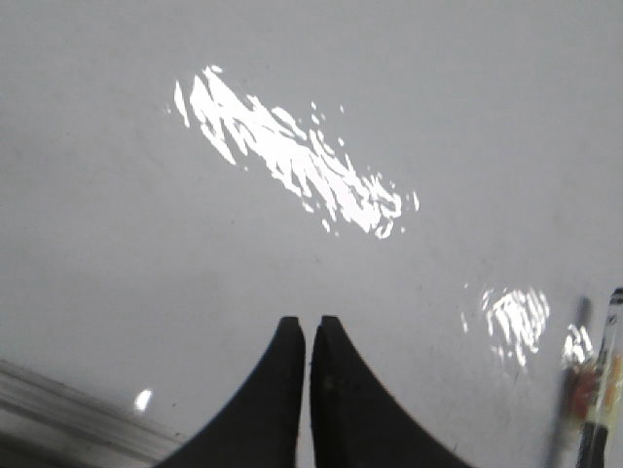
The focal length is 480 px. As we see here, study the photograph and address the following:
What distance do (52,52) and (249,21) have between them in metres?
0.076

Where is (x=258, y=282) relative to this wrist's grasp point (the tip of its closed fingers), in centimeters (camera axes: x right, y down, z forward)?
(-2.1, -0.6, 7.6)

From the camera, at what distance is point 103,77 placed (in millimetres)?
169

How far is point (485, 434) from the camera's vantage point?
24.9cm

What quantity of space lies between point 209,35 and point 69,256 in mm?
98

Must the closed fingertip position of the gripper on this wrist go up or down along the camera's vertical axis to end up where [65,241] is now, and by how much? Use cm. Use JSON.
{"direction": "up", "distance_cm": 2.4}

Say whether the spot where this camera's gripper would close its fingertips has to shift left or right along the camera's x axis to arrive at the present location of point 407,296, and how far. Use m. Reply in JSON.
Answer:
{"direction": "right", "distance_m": 0.046}

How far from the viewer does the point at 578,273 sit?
303mm

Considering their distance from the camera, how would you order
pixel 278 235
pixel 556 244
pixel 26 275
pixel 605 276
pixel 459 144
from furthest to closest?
pixel 605 276, pixel 556 244, pixel 459 144, pixel 278 235, pixel 26 275

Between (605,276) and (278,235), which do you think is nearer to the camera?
(278,235)

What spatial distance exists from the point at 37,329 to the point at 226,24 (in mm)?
130

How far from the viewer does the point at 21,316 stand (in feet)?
0.495

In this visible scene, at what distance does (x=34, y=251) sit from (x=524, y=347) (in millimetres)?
245

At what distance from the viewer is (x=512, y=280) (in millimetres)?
270

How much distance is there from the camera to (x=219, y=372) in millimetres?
182

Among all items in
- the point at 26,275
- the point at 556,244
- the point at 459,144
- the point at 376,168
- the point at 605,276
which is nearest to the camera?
the point at 26,275

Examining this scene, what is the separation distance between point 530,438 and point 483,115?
17.9 cm

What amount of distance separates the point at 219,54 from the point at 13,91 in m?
0.073

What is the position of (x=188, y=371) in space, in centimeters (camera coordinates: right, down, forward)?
(-4.5, 5.7, 17.6)

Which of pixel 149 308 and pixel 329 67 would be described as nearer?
pixel 149 308

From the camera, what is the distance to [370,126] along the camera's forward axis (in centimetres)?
22.7

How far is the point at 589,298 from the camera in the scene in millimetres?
307

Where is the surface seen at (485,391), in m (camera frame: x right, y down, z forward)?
(0.090, 0.092, 0.252)

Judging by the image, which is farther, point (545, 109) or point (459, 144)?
point (545, 109)

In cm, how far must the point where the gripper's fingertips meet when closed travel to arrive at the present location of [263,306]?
7.9

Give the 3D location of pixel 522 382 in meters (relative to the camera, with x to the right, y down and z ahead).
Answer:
(0.116, 0.092, 0.267)

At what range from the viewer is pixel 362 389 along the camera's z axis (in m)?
0.081
